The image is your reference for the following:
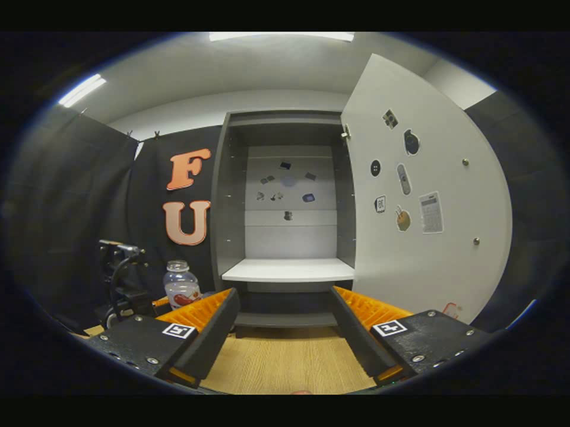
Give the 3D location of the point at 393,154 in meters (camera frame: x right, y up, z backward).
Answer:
(0.185, 0.114, -0.268)

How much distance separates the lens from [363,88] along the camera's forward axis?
317mm

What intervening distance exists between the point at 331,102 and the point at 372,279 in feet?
6.235

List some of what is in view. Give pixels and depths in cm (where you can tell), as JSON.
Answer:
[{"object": "white shelf", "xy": [289, 270], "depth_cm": 58.4}, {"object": "bottle", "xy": [181, 284]}, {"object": "grey cabinet", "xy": [289, 178], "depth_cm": 83.3}, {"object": "white cabinet door", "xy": [423, 196], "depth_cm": 20.4}]

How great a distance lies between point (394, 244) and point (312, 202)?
0.552 meters

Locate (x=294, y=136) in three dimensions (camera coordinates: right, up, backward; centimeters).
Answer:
(3.9, 36.4, -72.3)

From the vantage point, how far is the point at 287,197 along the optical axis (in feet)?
2.697

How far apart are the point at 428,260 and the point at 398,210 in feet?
0.367

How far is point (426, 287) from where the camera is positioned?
0.602 ft

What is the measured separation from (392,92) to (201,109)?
1825mm

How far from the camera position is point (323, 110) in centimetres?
58.8

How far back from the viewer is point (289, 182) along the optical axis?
2.723 ft

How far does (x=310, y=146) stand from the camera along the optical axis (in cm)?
84.4

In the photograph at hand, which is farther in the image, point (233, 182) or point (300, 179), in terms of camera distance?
point (300, 179)

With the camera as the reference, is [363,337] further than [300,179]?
No

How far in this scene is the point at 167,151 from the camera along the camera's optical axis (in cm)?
95.2

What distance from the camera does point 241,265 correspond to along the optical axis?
2.111 ft

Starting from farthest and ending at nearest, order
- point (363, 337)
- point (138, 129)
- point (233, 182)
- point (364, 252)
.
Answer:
1. point (138, 129)
2. point (233, 182)
3. point (364, 252)
4. point (363, 337)
